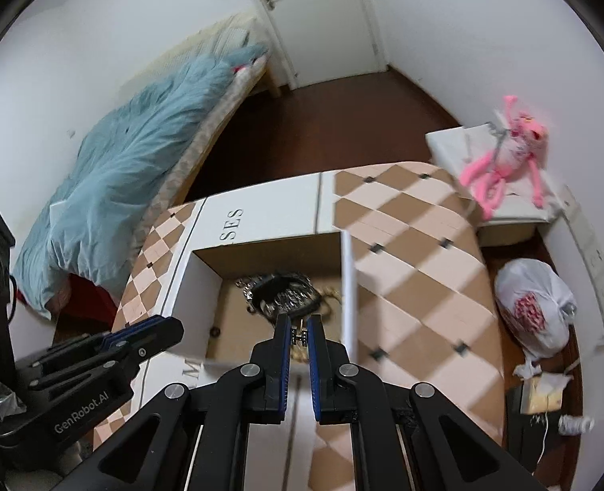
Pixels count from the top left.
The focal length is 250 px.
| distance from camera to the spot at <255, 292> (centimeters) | 25 |
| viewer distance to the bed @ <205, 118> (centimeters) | 81 |
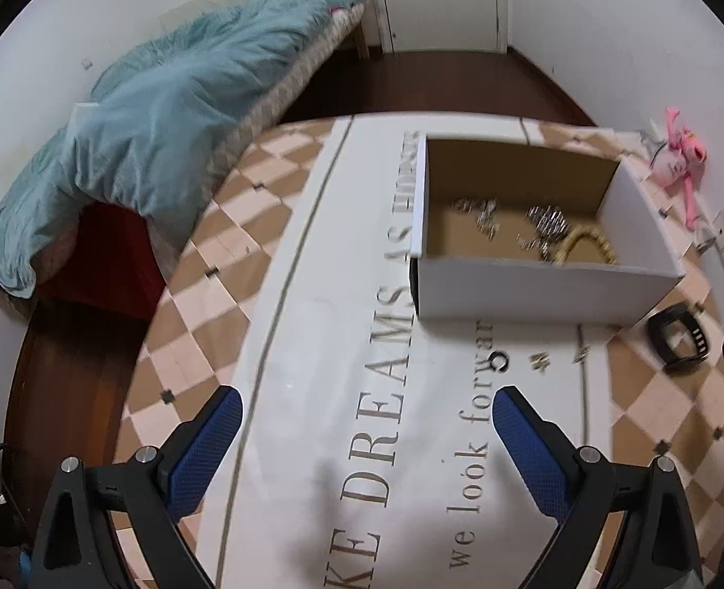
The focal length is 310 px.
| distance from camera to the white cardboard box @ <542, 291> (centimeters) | 16 |
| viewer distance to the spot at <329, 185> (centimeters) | 31 |
